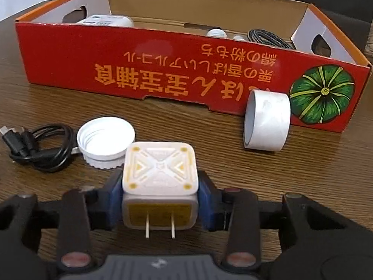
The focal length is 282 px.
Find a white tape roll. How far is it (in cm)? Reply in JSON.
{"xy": [267, 121], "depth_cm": 18.2}
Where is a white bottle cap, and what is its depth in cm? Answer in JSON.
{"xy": [105, 140], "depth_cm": 19.3}
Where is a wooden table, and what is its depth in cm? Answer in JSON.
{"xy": [329, 197], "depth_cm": 16.9}
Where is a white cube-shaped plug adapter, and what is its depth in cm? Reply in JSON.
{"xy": [160, 172], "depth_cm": 13.0}
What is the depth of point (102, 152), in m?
0.184
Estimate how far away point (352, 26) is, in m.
0.375
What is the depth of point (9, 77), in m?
0.296
